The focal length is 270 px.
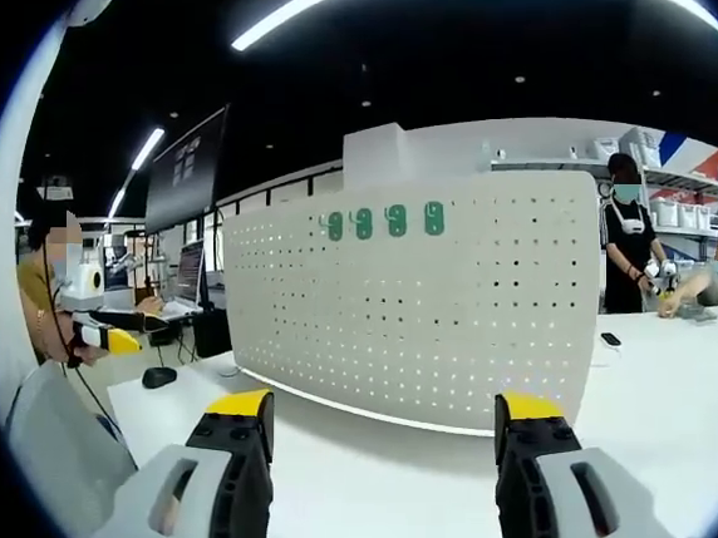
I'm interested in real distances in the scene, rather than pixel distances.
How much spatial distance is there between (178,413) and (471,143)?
3.079 metres

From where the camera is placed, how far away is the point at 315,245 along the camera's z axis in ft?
1.417

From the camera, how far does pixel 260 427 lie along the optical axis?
74mm

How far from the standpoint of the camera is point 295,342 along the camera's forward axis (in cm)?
47.3

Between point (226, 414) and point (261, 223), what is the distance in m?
0.474

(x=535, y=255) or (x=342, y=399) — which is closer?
(x=535, y=255)

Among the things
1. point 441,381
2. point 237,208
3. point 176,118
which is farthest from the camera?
point 237,208

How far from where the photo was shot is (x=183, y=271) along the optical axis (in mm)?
936

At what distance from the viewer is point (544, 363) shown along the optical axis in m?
0.266

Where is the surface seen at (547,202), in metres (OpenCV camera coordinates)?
(0.228, -0.083, 0.256)

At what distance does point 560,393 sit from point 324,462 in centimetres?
33.4

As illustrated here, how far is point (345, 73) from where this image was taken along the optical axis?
6.801 ft

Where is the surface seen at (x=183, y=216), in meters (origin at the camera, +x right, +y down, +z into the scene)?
(-0.594, -0.177, 0.743)

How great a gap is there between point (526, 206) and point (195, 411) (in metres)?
0.629

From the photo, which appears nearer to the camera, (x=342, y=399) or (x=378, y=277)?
(x=378, y=277)

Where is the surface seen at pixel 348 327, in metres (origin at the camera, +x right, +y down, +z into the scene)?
(-0.017, 0.092, 0.410)

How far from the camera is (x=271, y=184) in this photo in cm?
446.9

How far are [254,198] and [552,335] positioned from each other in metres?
5.225

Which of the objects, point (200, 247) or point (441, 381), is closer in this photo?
point (441, 381)

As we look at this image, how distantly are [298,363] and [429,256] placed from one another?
1.043ft

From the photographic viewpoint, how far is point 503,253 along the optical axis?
0.290 metres

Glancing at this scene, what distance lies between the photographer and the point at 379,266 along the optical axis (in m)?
0.376

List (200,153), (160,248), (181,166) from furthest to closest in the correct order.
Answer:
(160,248) > (181,166) > (200,153)
